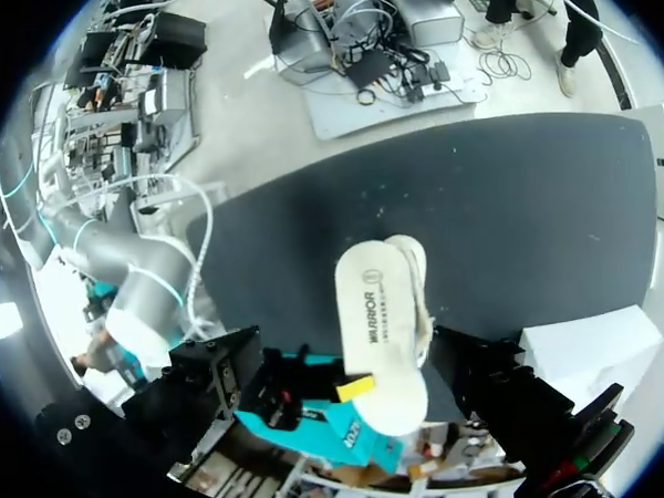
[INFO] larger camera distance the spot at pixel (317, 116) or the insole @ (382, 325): the spot at pixel (317, 116)
